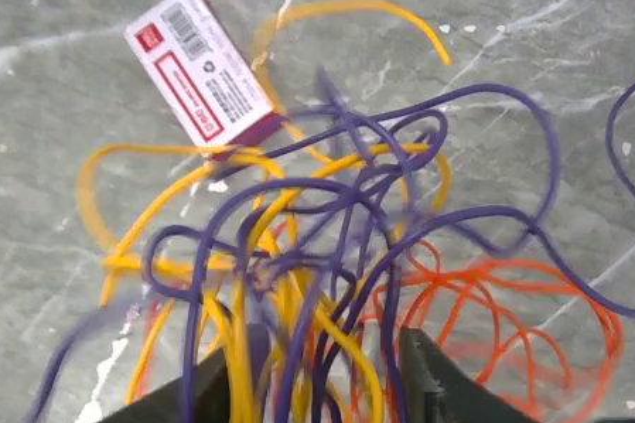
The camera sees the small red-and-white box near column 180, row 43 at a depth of 26.2cm.
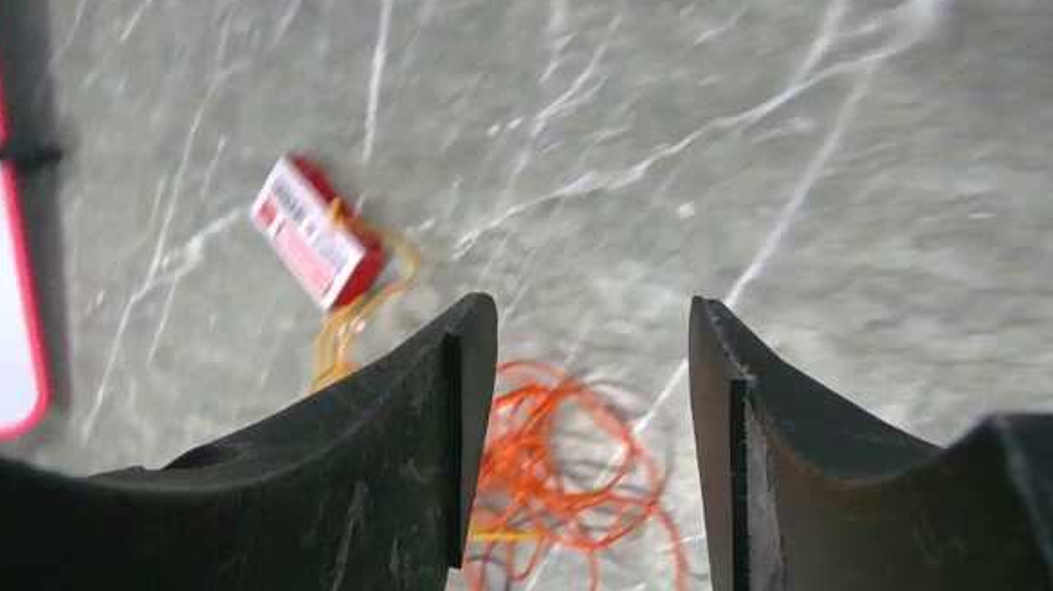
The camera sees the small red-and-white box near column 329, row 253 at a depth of 36.0cm.
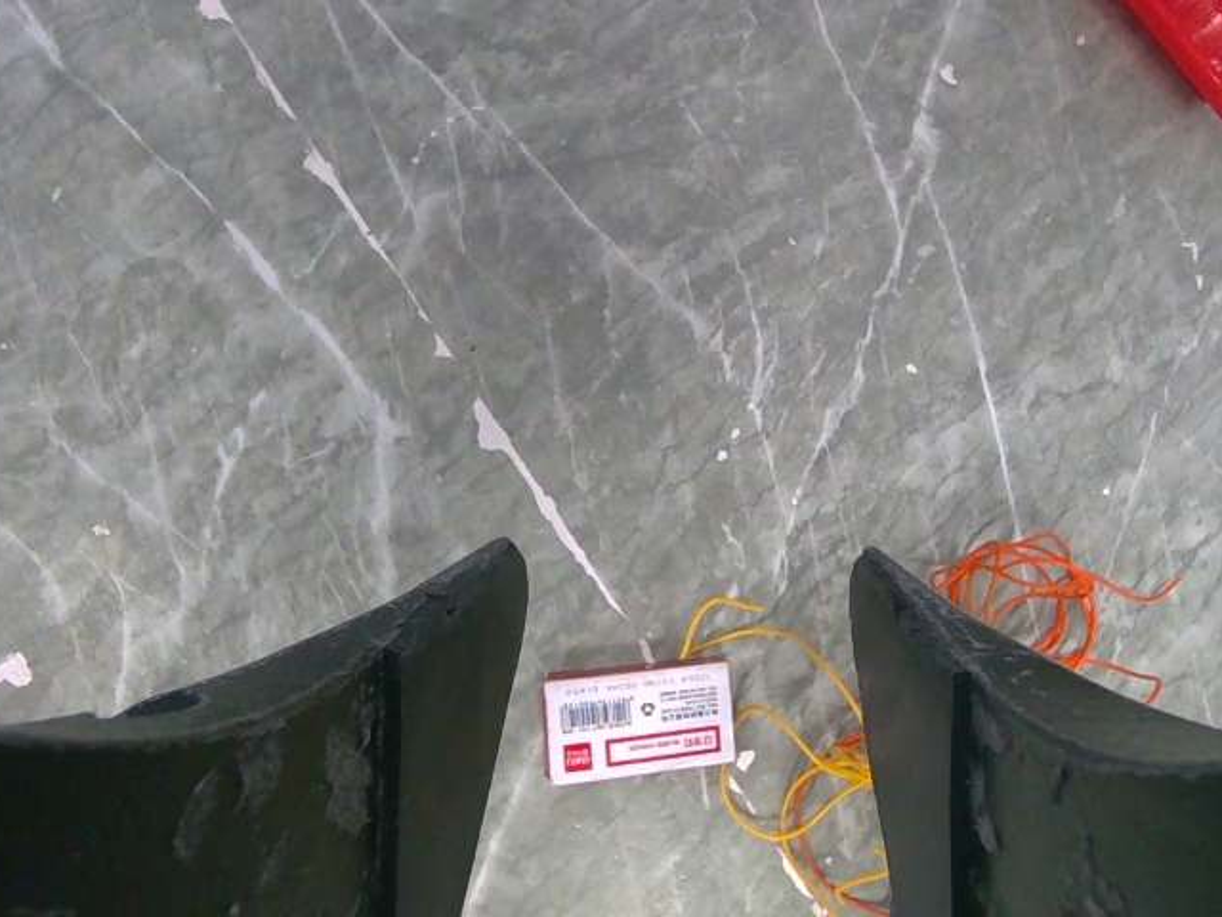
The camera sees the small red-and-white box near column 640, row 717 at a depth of 30.4cm.
